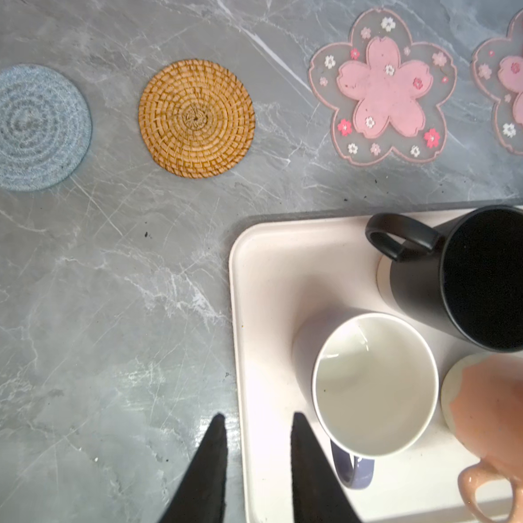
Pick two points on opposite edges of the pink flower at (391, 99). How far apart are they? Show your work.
Physical size ≈ 9.8 cm
Edges: (370, 42), (406, 137)
Apparent size = √((406 - 370)² + (137 - 42)²) = 102 px
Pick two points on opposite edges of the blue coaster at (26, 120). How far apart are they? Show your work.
Physical size ≈ 10.8 cm
Edges: (27, 64), (27, 190)
Apparent size = 190 - 64 = 126 px
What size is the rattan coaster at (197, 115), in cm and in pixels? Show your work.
Physical size ≈ 10.7 cm
Edges: (188, 59), (205, 177)
Apparent size = √((205 - 188)² + (177 - 59)²) = 119 px
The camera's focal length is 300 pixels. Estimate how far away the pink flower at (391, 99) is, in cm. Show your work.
Depth = focal length · physical size / apparent size = 300 · 9.8 / 102 = 28.8 cm
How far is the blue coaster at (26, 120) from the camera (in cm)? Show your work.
Depth = focal length · physical size / apparent size = 300 · 10.8 / 126 = 25.7 cm
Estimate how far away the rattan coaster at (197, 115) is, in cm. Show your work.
Depth = focal length · physical size / apparent size = 300 · 10.7 / 119 = 27.0 cm
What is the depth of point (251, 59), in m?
0.292
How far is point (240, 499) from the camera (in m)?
0.267
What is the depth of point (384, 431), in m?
0.213
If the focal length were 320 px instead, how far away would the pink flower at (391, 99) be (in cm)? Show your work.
Depth = focal length · physical size / apparent size = 320 · 9.8 / 102 = 30.7 cm
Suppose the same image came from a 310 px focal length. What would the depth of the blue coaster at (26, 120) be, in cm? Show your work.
Depth = focal length · physical size / apparent size = 310 · 10.8 / 126 = 26.6 cm
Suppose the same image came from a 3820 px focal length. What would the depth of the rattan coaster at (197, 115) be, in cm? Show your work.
Depth = focal length · physical size / apparent size = 3820 · 10.7 / 119 = 343.5 cm
